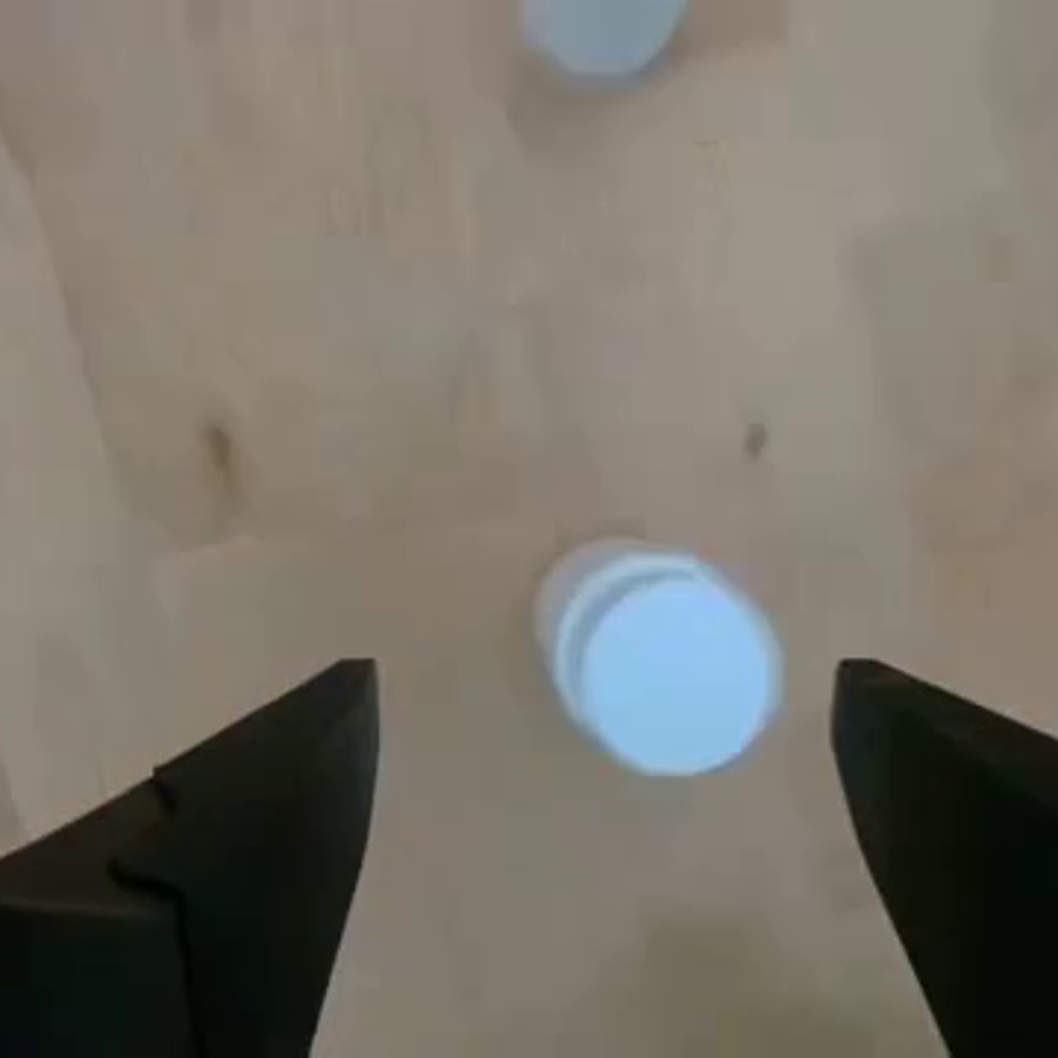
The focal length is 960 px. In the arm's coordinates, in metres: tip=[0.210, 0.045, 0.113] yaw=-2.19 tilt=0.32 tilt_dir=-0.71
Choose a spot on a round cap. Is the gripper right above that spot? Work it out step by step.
Round cap: at (677, 648)
Going straight down, the gripper lands at: (541, 590)
Gap right in the image ≈ 0.020 m
Gap up in the image ≈ -0.003 m
Image right, in the arm's axes = (cos(yaw), sin(yaw)) = (cos(-2.19), sin(-2.19)) = (-0.580, -0.814)
Image up, in the arm's axes = (-sin(yaw), cos(yaw)) = (0.814, -0.580)
Move = gap right × image right + gap up × image up = 0.020 × (-0.580, -0.814) + (-0.003) × (0.814, -0.580) = (-0.014, -0.015) m
New position = tip + move = (0.210, 0.045) + (-0.014, -0.015) = (0.196, 0.030) m
Distance to move = √((-0.014)² + (-0.015)²) = 0.021 m
Lined up (within 0.02 m)? 0.021 ≥ 0.02, so no
